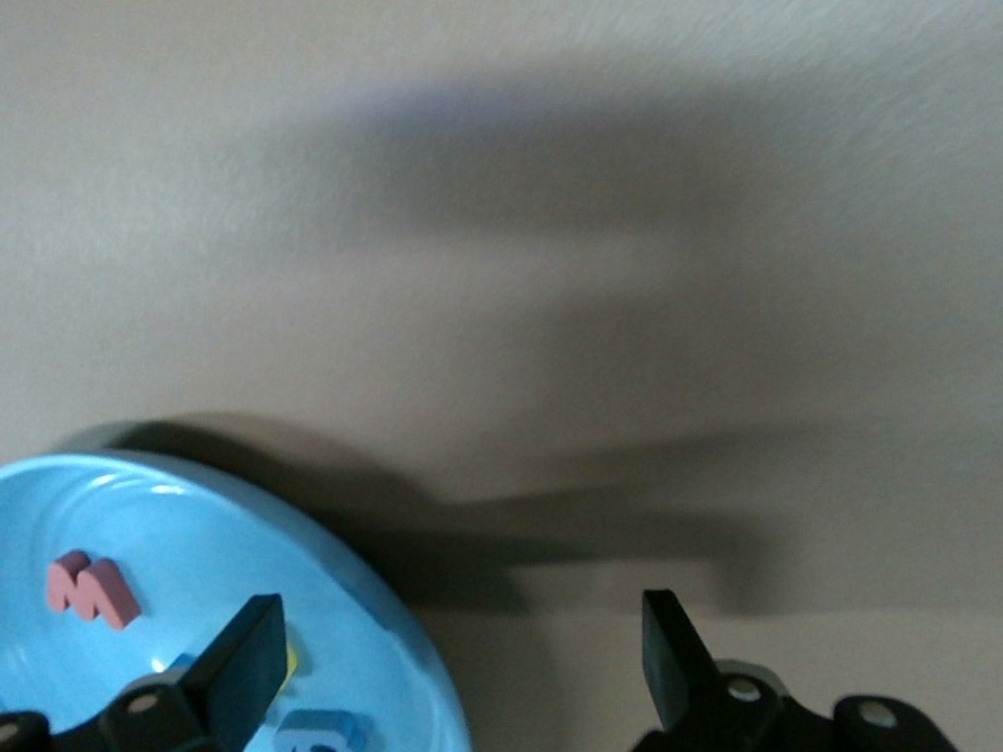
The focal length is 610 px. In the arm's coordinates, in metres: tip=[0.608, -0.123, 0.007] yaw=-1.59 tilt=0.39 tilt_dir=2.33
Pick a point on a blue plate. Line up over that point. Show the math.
Blue plate: at (196, 539)
Where the gripper would land: (477, 571)
Error right in the picture ≈ -0.093 m
Error up in the picture ≈ -0.004 m
Picture right, in the arm's axes = (cos(yaw), sin(yaw)) = (cos(-1.59), sin(-1.59)) = (-0.019, -1.000)
Picture up, in the arm's axes = (-sin(yaw), cos(yaw)) = (1.000, -0.019)
Move = error right × picture right + error up × picture up = -0.093 × (-0.019, -1.000) + (-0.004) × (1.000, -0.019) = (-0.002, 0.093) m
Target = tip + move = (0.608, -0.123) + (-0.002, 0.093) = (0.606, -0.030) m
Length of the move = √((-0.002)² + 0.093²) = 0.093 m
Lined up before the move (within 0.02 m)? 0.093 ≥ 0.02, so no
